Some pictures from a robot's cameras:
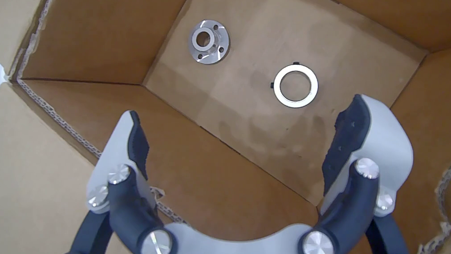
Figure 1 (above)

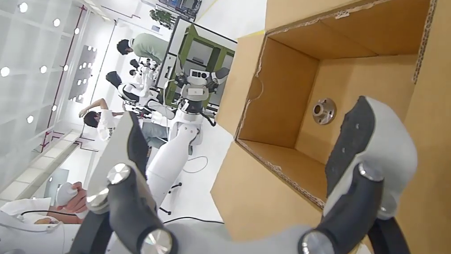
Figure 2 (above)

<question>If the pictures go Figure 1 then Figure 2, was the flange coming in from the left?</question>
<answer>yes</answer>
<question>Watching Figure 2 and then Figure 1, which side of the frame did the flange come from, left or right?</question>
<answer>right</answer>
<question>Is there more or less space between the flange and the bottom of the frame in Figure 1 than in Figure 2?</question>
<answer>more</answer>
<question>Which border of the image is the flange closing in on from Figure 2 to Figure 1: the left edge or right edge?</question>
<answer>left edge</answer>
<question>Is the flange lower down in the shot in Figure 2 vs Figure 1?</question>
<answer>yes</answer>
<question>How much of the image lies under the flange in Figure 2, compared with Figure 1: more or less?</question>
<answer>less</answer>
